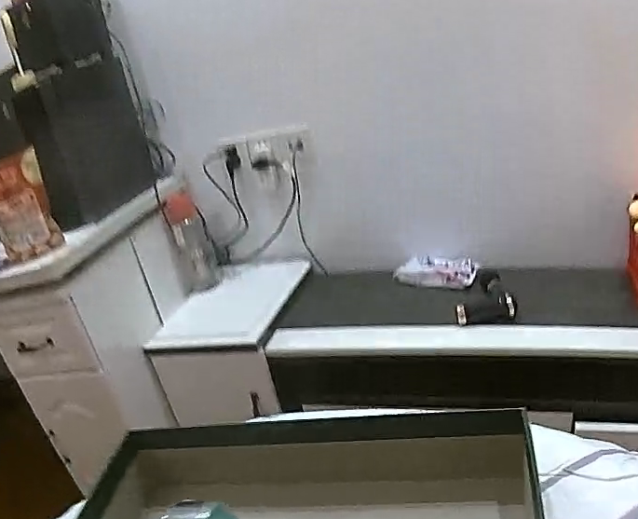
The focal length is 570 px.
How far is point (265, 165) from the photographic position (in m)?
1.428

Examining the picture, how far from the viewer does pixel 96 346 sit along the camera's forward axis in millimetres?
1137

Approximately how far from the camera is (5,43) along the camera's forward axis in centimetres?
148.5

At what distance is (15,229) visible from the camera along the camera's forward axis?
1.101 metres

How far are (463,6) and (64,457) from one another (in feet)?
4.683

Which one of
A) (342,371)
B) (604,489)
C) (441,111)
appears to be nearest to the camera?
(604,489)

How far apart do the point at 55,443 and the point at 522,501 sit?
129.3 centimetres

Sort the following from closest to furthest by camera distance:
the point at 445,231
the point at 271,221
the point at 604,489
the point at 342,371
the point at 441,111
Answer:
the point at 604,489 < the point at 342,371 < the point at 441,111 < the point at 445,231 < the point at 271,221

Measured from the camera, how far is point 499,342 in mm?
1046

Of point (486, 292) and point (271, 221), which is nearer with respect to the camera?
point (486, 292)

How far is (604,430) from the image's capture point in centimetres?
97.3

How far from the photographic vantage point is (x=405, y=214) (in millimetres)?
1388

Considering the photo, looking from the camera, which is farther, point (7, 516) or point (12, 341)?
point (7, 516)

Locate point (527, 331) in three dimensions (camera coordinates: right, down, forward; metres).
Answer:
(0.404, 0.126, 1.062)

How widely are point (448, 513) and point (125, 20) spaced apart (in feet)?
4.718

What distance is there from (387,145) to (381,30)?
0.278m

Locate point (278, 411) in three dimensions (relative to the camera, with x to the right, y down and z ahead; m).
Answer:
(-0.093, 0.337, 1.248)

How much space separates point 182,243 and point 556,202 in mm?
906

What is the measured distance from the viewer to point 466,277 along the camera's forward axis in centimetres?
128.2

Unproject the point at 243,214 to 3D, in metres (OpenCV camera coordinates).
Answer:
(-0.195, -0.121, 1.504)

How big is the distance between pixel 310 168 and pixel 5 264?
2.469ft

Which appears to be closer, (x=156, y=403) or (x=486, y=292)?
(x=486, y=292)

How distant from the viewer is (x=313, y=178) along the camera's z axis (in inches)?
55.87
